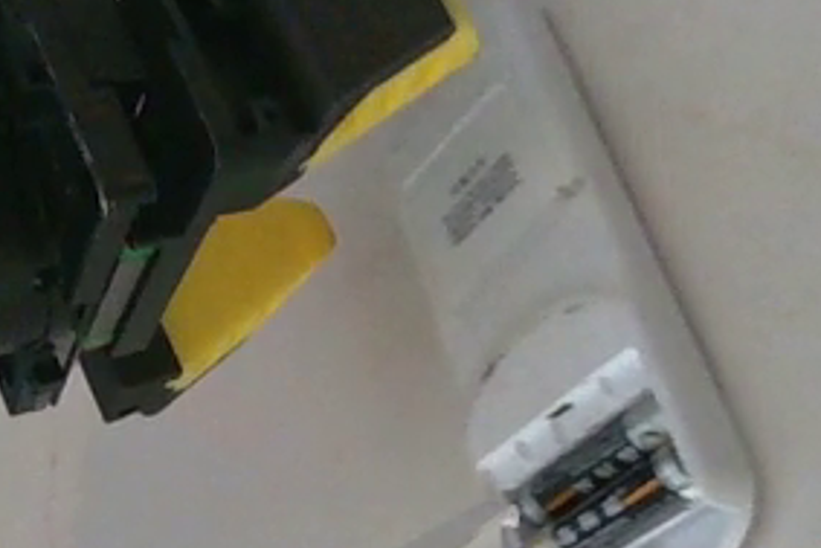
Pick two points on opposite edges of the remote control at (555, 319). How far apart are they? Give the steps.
Physical span ≈ 5.2 cm
Opposite edges: (452, 367), (663, 270)
Span in pixels = √((663 - 452)² + (367 - 270)²) = 232 px
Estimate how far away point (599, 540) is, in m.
0.227
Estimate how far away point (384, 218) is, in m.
0.319
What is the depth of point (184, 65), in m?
0.181
